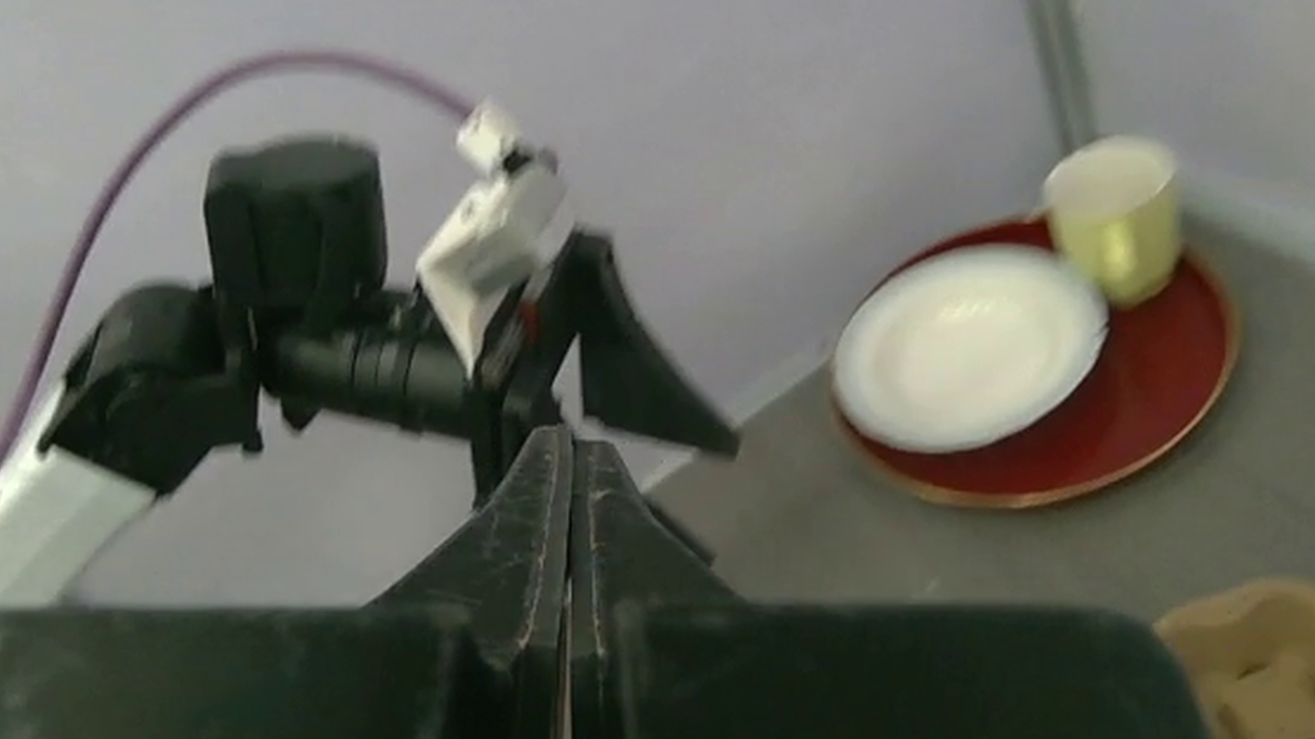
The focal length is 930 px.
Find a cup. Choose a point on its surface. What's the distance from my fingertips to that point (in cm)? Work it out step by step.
Where the fingertips would meet: pixel (571, 460), depth ≈ 14.9 cm
Cup: pixel (1108, 197), depth ≈ 69.4 cm
Forward = object depth - fingertip depth = 69.4 - 14.9 = 54.5 cm
Right of the fingertips ≈ 39.5 cm
Down from the fingertips ≈ -13.2 cm
Straight-line distance = sqrt(forward^2 + right^2 + down^2) = sqrt(54.5^2 + 39.5^2 + (-13.2)^2) = 68.6 cm
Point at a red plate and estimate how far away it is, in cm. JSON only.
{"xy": [1160, 374], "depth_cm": 67.7}
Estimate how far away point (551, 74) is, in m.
0.71
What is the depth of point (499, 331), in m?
0.36
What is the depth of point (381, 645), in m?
0.03
